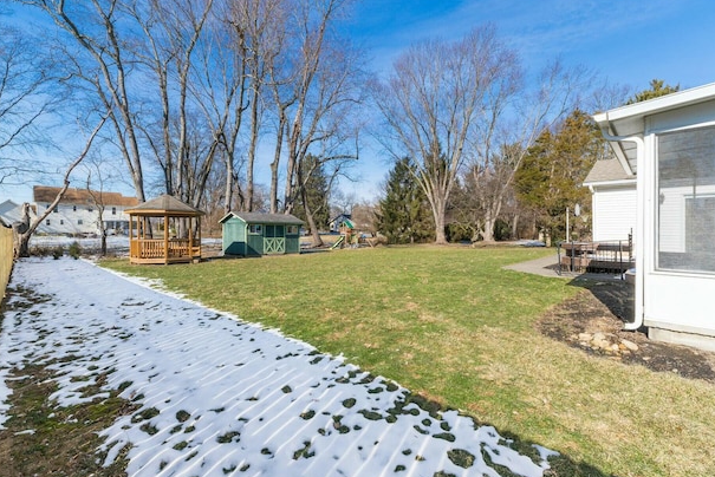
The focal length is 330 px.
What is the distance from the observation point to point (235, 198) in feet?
148

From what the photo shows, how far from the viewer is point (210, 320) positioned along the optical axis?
5.33 metres

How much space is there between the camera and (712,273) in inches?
139

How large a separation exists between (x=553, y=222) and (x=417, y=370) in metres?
23.6

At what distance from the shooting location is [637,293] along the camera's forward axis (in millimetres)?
4056

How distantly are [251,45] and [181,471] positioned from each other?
22.1m

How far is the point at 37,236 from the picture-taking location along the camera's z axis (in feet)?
101

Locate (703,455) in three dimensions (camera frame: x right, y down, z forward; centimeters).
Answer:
(220, 138, 206)

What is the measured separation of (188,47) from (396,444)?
22.4m

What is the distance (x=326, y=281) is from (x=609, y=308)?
20.0 feet

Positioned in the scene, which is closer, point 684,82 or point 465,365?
point 465,365

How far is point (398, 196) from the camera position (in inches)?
1175

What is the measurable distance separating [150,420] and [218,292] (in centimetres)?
542

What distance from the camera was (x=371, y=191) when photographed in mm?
45083

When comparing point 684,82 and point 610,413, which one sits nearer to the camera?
point 610,413

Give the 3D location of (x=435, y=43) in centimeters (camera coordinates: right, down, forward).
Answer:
(572, -1432, 2374)

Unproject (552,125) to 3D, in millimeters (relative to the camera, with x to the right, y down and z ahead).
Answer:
(15831, -9152, 26234)

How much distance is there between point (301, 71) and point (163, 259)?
1489 cm

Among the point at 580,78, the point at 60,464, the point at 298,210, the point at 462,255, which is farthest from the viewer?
the point at 298,210

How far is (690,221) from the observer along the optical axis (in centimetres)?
368

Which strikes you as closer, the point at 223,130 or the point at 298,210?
the point at 223,130

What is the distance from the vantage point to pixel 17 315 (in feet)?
18.4

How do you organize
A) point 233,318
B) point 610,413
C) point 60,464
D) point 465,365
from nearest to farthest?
point 60,464 → point 610,413 → point 465,365 → point 233,318
